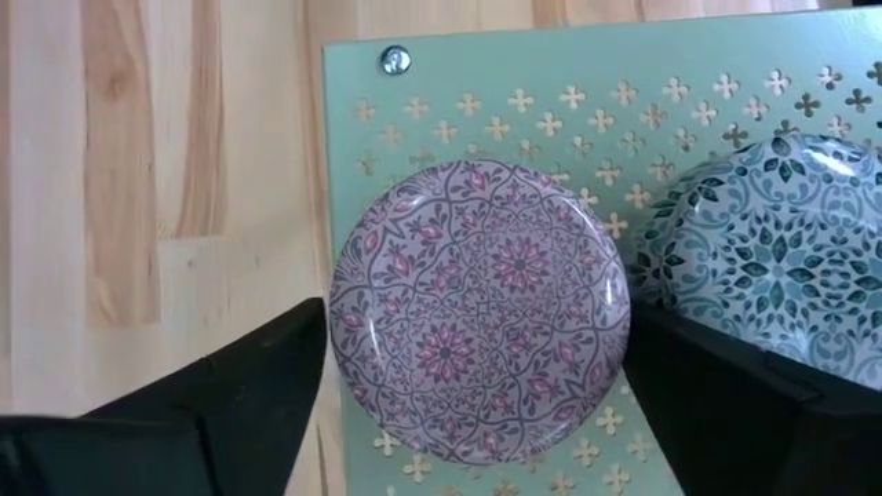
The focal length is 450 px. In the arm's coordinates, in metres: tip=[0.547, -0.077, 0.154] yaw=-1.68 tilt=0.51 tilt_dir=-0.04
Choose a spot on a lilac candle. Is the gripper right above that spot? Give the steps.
Lilac candle: pixel (480, 310)
Going straight down, the gripper lands at: (480, 319)
Error right in the image ≈ -0.001 m
Error up in the image ≈ 0.002 m
Image right, in the arm's axes = (cos(yaw), sin(yaw)) = (cos(-1.68), sin(-1.68)) = (-0.109, -0.994)
Image up, in the arm's axes = (-sin(yaw), cos(yaw)) = (0.994, -0.109)
Move = error right × image right + error up × image up = -0.001 × (-0.109, -0.994) + 0.002 × (0.994, -0.109) = (0.002, 0.001) m
Target = tip + move = (0.547, -0.077) + (0.002, 0.001) = (0.549, -0.076) m
Distance to move = √(0.002² + 0.001²) = 0.002 m
Lined up (within 0.02 m)? 0.002 < 0.02, so yes
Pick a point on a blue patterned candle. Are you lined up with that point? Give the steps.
Blue patterned candle: pixel (772, 262)
Going straight down, the gripper lands at: (480, 319)
Error right in the image ≈ 0.057 m
Error up in the image ≈ 0.011 m
Image right, in the arm's axes = (cos(yaw), sin(yaw)) = (cos(-1.68), sin(-1.68)) = (-0.109, -0.994)
Image up, in the arm's axes = (-sin(yaw), cos(yaw)) = (0.994, -0.109)
Move = error right × image right + error up × image up = 0.057 × (-0.109, -0.994) + 0.011 × (0.994, -0.109) = (0.005, -0.058) m
Target = tip + move = (0.547, -0.077) + (0.005, -0.058) = (0.552, -0.135) m
Distance to move = √(0.005² + (-0.058)²) = 0.058 m
Lined up (within 0.02 m)? 0.058 ≥ 0.02, so no
